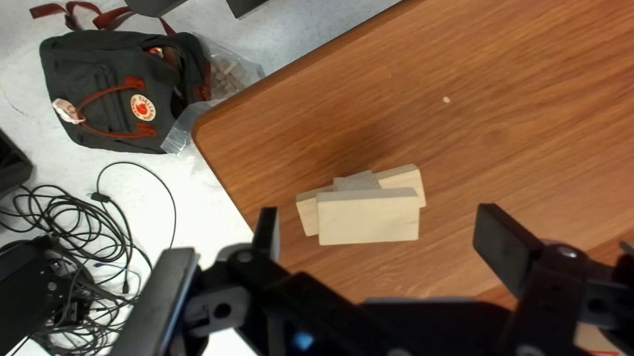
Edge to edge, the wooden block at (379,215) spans 31 mm.
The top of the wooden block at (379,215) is 88 mm above the table.
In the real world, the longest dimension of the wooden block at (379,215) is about 57 mm.
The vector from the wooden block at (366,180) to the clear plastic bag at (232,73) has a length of 768 mm.
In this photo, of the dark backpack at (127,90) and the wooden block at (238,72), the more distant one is the wooden block.
